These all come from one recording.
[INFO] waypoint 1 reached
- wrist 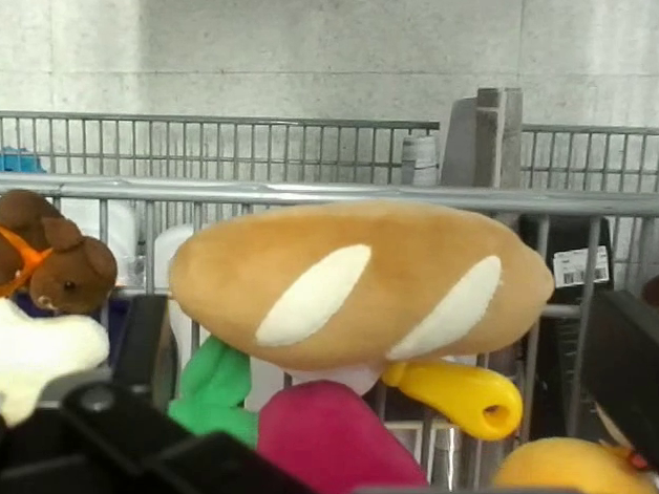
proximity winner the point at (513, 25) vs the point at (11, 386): the point at (11, 386)
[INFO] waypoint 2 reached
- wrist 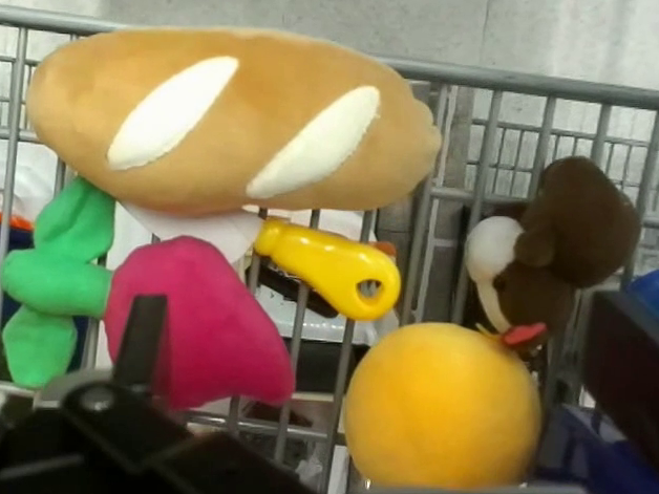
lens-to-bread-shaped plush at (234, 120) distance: 236 mm
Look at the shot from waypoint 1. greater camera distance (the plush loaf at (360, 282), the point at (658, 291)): the point at (658, 291)
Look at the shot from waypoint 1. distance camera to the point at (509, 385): 322 mm
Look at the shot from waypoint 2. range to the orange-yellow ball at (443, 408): 257 mm
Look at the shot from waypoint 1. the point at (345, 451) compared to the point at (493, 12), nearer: the point at (345, 451)
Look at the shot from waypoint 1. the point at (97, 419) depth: 110 mm
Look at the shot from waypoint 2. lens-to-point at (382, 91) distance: 250 mm
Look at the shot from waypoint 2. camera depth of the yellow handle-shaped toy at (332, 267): 287 mm
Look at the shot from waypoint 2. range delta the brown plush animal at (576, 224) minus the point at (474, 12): -745 mm
